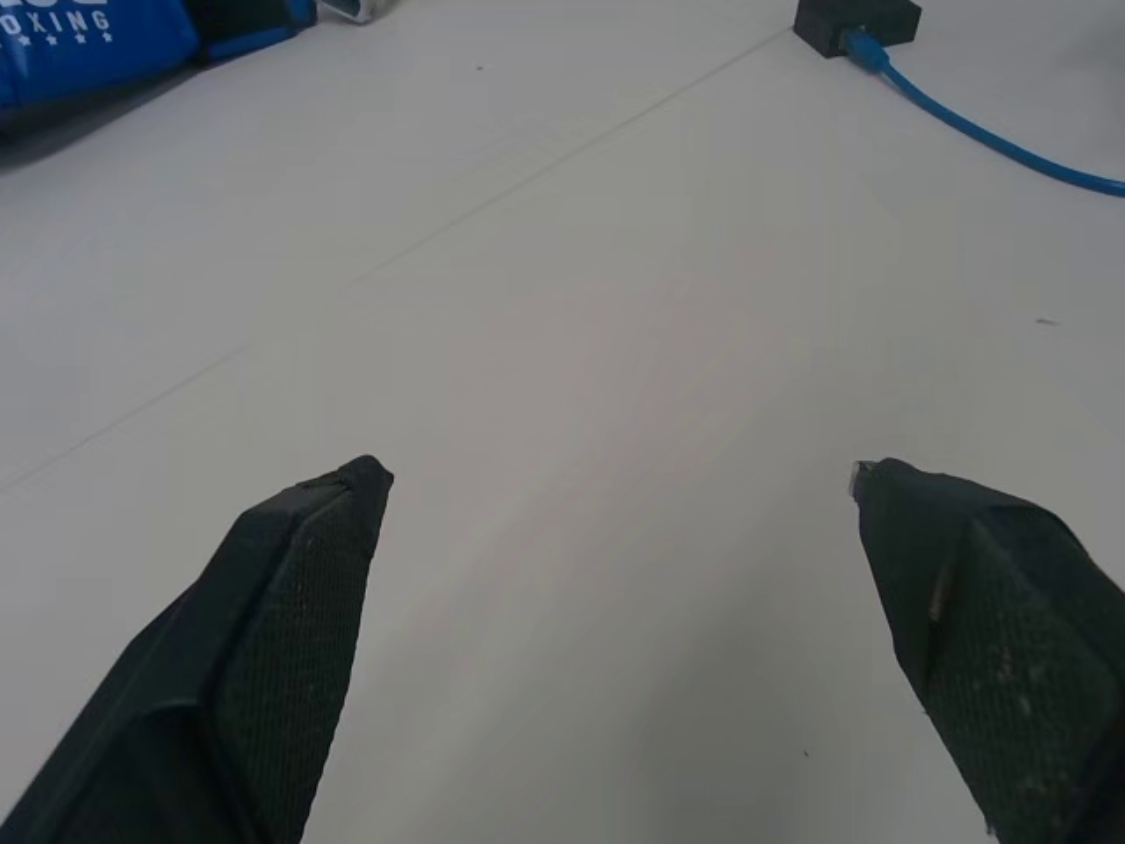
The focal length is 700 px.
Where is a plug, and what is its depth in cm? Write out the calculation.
Position in the image: (821, 25)
Opposite edges: (795, 29), (916, 29)
Span in the image = 916 - 795 = 121 px
Physical span ≈ 6.4 cm
Distance from the camera = focal length × physical span / span in the image = 700 × 6.4 / 121 = 37.0 cm
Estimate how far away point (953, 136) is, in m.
0.32
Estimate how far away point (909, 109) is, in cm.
33.9
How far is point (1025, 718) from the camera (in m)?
0.06
